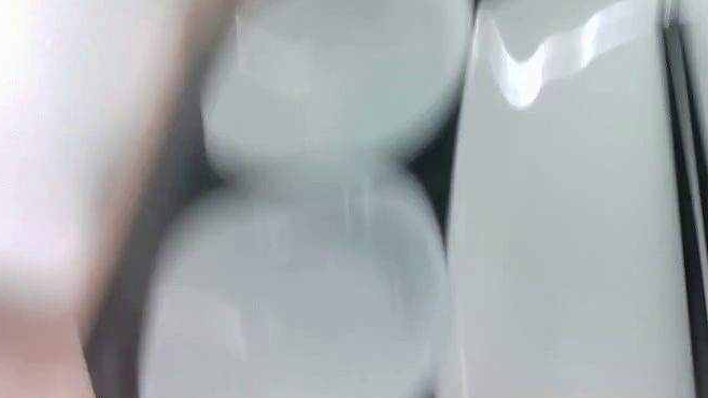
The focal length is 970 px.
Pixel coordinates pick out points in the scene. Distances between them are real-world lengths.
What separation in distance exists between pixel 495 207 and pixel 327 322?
80 millimetres

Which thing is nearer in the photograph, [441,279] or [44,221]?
[441,279]

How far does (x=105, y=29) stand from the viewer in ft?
1.604

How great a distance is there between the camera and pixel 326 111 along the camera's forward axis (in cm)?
43.2

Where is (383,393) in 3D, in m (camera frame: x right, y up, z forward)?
(0.011, -0.072, 0.366)

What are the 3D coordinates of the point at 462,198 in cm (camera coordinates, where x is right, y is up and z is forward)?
(4.2, 0.0, 38.0)

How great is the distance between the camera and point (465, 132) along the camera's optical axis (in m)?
0.391

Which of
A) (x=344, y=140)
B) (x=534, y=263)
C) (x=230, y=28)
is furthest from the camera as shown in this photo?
(x=230, y=28)

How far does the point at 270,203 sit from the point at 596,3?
0.163 m

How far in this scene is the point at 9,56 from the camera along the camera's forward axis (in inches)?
17.20

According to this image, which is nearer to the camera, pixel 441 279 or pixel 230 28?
pixel 441 279

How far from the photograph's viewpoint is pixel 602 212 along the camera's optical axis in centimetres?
35.6

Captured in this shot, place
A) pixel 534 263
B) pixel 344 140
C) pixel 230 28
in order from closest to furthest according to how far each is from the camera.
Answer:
1. pixel 534 263
2. pixel 344 140
3. pixel 230 28

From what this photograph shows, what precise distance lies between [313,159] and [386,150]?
0.115 ft

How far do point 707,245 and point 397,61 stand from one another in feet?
0.527

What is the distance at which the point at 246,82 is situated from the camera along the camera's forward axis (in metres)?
0.466

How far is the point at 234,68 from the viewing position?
474mm

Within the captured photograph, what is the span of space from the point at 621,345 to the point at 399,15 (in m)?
0.186

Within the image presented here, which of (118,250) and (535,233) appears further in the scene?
(118,250)

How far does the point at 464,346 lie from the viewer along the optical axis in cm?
35.3

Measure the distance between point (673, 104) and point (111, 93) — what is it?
0.895 ft

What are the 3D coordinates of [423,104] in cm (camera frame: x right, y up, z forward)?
(2.9, 3.9, 40.5)

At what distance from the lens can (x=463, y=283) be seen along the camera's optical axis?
1.192 feet
